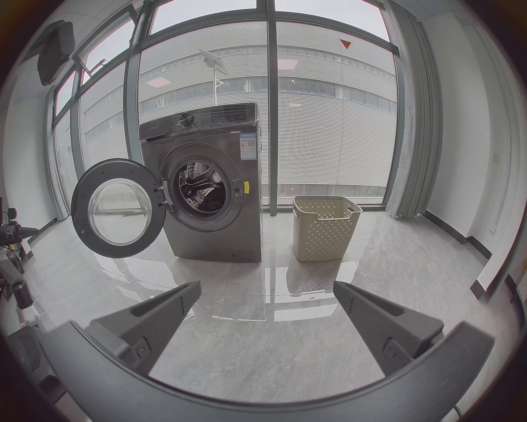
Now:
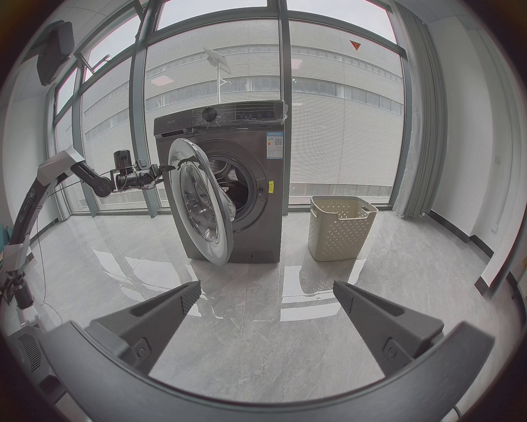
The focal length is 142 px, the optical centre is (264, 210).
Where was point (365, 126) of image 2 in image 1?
[356, 125]
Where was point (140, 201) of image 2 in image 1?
[135, 201]
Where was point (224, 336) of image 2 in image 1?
[200, 331]
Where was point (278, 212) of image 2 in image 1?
[256, 213]
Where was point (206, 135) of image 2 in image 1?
[184, 139]
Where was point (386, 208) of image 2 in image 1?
[379, 209]
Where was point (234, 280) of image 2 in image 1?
[216, 278]
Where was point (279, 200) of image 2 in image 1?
[255, 200]
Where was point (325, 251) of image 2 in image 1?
[307, 251]
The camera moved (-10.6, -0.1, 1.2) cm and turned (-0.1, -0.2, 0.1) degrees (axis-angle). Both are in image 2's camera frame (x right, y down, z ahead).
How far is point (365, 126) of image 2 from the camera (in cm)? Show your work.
Match in image 1: (356, 125)
Lens distortion: too large to triangulate
Depth by eye ≈ 109.7 cm
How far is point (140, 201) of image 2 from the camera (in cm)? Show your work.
Match in image 1: (135, 201)
Lens distortion: too large to triangulate
Depth by eye ≈ 146.6 cm
